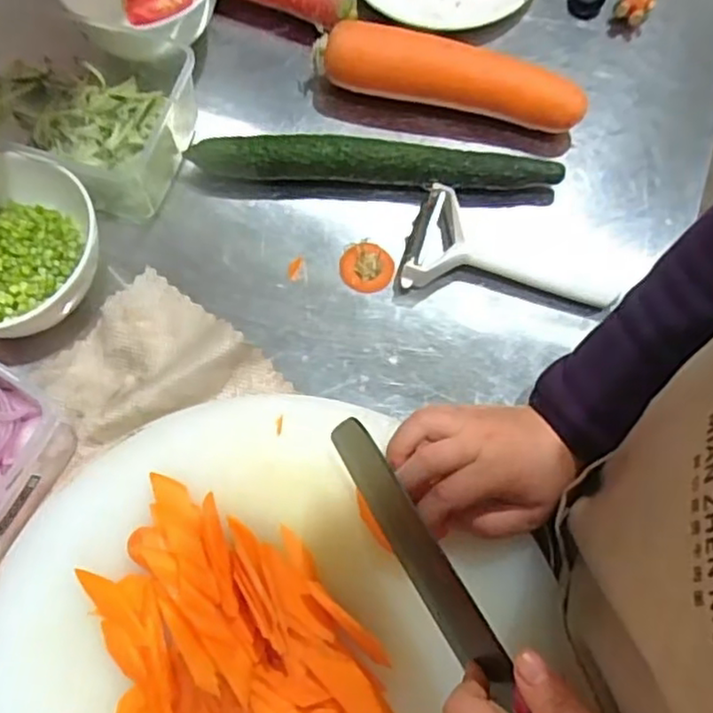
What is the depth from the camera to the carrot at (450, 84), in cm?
53.4
